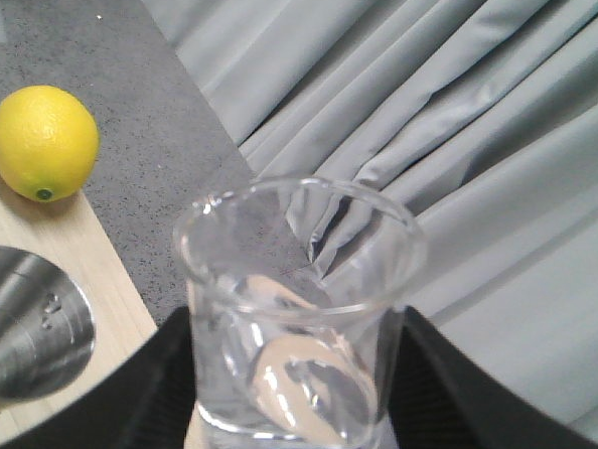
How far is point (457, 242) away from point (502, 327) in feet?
0.38

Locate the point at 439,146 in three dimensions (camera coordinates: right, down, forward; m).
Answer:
(0.165, -0.092, 0.579)

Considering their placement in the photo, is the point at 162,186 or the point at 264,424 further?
the point at 162,186

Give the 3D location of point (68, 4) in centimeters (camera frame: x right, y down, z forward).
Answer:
(-27.3, -26.2, 58.3)

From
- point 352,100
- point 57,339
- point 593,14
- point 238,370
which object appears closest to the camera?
point 238,370

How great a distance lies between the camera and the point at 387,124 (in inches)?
23.23

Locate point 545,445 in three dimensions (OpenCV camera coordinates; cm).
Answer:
(3.1, 2.8, 6.4)

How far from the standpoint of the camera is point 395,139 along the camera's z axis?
1.950ft

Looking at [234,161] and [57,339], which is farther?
[234,161]

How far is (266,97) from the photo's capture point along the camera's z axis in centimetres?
68.7

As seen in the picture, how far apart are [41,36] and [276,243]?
1.627 feet

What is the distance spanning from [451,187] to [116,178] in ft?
1.22

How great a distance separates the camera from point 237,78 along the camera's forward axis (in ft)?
2.31

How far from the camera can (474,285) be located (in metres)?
0.61

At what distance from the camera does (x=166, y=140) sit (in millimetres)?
569

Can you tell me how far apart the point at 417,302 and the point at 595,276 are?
20.0cm

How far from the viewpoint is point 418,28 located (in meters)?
0.57

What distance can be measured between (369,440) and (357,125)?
1.902 feet

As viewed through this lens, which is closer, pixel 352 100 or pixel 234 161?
pixel 352 100

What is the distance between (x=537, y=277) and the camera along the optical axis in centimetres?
59.0

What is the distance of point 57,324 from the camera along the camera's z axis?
0.15 m

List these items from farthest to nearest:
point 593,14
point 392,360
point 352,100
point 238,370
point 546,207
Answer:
point 352,100, point 546,207, point 593,14, point 392,360, point 238,370

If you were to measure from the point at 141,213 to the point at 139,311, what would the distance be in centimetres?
12.8
